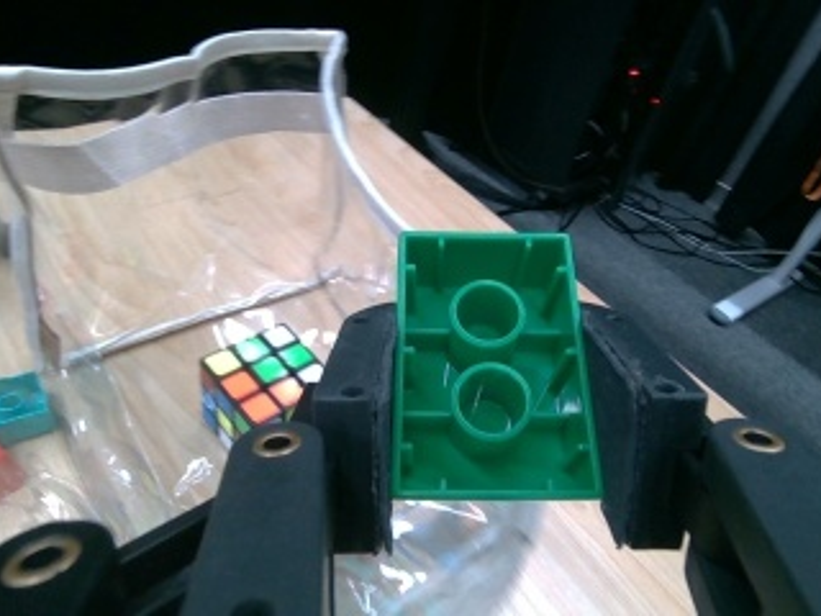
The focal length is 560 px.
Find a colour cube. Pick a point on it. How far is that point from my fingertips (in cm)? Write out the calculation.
Where the fingertips would meet: at (482, 341), depth: about 11.2 cm
Colour cube: at (260, 373), depth: about 31.1 cm
Forward = object depth - fingertip depth = 31.1 - 11.2 = 19.9 cm
Right of the fingertips: about -10.8 cm
Down from the fingertips: about 3.0 cm
Distance = sqrt(forward^2 + right^2 + down^2) = sqrt(19.9^2 + (-10.8)^2 + 3.0^2) = 22.8 cm
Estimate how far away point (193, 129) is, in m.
0.302
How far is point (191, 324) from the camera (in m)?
0.397
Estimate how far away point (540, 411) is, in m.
0.089
